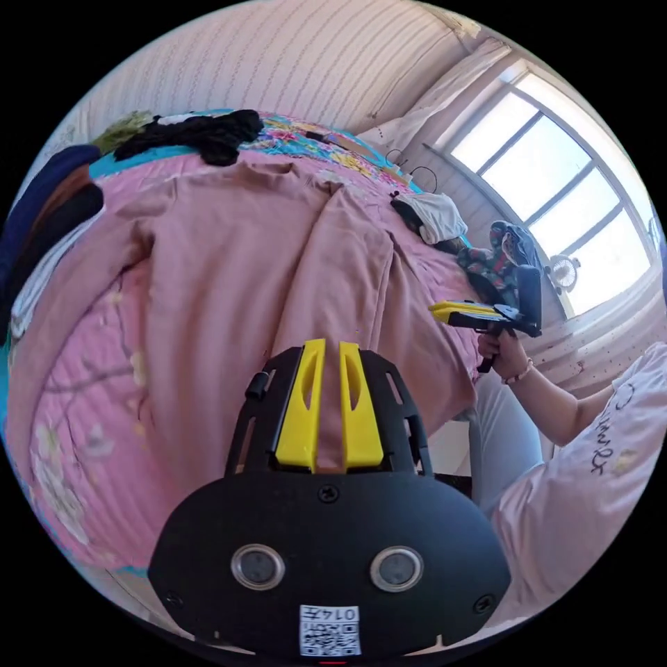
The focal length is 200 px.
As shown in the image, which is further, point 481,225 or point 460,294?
point 481,225

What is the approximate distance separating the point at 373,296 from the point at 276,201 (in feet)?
0.92

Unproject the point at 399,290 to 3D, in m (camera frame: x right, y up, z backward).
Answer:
(0.115, 0.092, -0.339)

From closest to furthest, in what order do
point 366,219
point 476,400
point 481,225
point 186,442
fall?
point 186,442
point 476,400
point 366,219
point 481,225

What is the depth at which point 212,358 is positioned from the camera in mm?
174

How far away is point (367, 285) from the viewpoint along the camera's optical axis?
30.2 cm

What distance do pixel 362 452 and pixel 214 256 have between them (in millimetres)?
279

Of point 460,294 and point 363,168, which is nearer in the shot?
point 460,294

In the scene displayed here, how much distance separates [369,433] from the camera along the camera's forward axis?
0.226ft

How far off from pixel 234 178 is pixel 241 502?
19.52 inches

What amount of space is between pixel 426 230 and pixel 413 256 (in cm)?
18.4

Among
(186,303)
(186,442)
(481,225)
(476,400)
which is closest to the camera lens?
(186,442)

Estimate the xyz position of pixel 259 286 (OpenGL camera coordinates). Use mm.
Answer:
(-98, 68, -231)

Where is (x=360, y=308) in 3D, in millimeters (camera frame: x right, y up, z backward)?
(34, 46, -280)

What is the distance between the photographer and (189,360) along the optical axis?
0.16 meters

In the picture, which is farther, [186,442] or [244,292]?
[244,292]

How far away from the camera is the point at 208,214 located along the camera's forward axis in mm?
246

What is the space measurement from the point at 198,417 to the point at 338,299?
22.2 centimetres

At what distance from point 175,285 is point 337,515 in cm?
25.8

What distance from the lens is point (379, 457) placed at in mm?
60

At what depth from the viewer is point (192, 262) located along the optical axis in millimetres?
201

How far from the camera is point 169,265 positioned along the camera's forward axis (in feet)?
0.59

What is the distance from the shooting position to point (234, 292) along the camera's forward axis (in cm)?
21.2
